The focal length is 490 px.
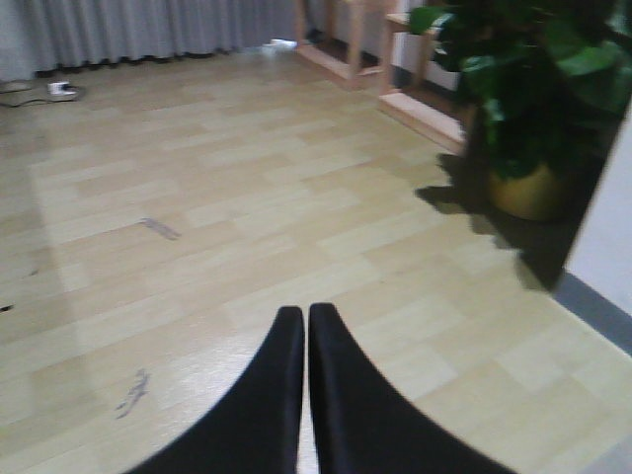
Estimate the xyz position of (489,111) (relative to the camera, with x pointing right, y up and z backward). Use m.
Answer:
(0.539, 0.306, -1.441)

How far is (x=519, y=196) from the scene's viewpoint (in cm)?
172.1

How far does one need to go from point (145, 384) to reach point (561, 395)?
972 mm

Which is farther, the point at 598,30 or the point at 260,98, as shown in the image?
the point at 260,98

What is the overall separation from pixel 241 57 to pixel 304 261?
213.6 centimetres

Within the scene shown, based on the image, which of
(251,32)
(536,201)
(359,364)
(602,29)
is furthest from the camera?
(251,32)

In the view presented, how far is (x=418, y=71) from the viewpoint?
2.67 metres

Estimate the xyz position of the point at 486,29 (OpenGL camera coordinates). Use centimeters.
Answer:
(59.6, 61.4, -162.4)

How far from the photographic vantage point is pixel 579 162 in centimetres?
152.2

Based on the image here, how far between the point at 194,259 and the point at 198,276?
0.776ft

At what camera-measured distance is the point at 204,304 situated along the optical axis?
1244 mm

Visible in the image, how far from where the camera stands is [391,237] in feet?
5.56

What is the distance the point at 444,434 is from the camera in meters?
0.07

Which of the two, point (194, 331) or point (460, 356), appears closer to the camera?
point (194, 331)

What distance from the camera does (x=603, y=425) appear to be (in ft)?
3.69

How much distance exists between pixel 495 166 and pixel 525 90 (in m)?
0.26

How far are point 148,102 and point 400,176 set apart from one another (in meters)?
1.42

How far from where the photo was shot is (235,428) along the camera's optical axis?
0.228 feet

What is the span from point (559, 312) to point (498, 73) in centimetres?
71.3

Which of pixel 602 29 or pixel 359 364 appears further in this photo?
pixel 602 29

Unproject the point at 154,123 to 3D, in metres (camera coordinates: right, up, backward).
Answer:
(-0.729, 0.444, -2.381)

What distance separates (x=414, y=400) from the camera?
1.17 m

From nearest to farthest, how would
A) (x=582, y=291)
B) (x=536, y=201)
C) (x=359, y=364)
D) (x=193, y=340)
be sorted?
(x=359, y=364) → (x=193, y=340) → (x=582, y=291) → (x=536, y=201)
